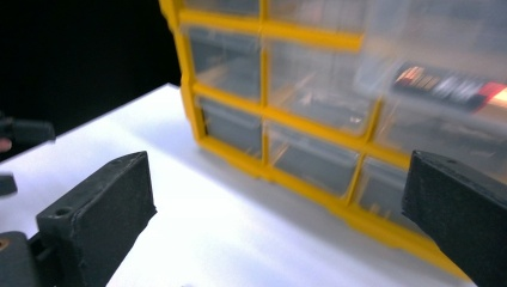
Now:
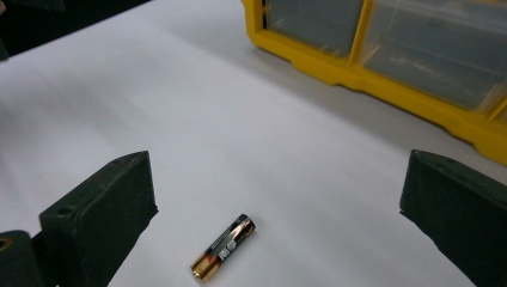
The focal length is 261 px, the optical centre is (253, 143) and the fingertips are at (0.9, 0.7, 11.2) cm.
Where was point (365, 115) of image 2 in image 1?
[277, 202]
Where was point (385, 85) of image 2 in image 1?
[287, 179]
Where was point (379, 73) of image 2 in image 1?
[283, 171]
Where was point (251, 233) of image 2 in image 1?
out of view
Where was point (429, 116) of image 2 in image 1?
[315, 201]
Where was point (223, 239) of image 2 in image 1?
out of view
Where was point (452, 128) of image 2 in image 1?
[330, 210]
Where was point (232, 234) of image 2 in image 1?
out of view
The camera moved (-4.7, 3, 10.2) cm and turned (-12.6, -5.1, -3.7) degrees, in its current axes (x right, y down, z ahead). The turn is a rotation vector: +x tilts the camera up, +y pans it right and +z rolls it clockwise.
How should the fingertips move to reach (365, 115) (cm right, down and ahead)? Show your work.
In image 1: (277, 202)
Lens distortion: small
Without the rotation = (277, 202) rotated by (12.6, 5.1, 3.7) degrees = (298, 146)
Disparity in x = 298 - 365 = -67 px
Pixels from centre = 298 - 253 = 45 px
Depth = (focal length × move right - pixels from centre × move ahead) / disparity = (261 × (-4.7) - 45 × 10.2) / (-67) = (-1226.7 - 459) / (-67) = -1685.7 / (-67) = 25.2 cm
Right of the camera = (x - centre x) × depth / focal length = (365 - 253) × 25.2 / 261 = 10.8 cm
Down from the camera = (y - centre y) × depth / focal length = (115 - 143) × 25.2 / 261 = -2.7 cm
From the fingertips = (right, down, depth) - fingertips = (10.8, -2.7, 25.2) - (0.9, 0.7, 11.2) = (9.9, -3.4, 14.0) cm
Between the fingers? no
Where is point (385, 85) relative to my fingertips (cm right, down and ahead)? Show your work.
In image 1: (287, 179)
Lens distortion: small
Without the rotation = (287, 179) rotated by (12.6, 5.1, 3.7) degrees = (310, 124)
Disparity in x = 310 - 385 = -75 px
Pixels from centre = 310 - 253 = 57 px
Depth = (focal length × move right - pixels from centre × move ahead) / disparity = (261 × (-4.7) - 57 × 10.2) / (-75) = (-1226.7 - 581.4) / (-75) = -1808.1 / (-75) = 24.1 cm
Right of the camera ≈ 12.4 cm
Down from the camera ≈ -5.4 cm
From the fingertips = (right, down, depth) - fingertips = (12.4, -5.4, 24.1) - (0.9, 0.7, 11.2) = (11.5, -6.1, 12.9) cm
Between the fingers? no
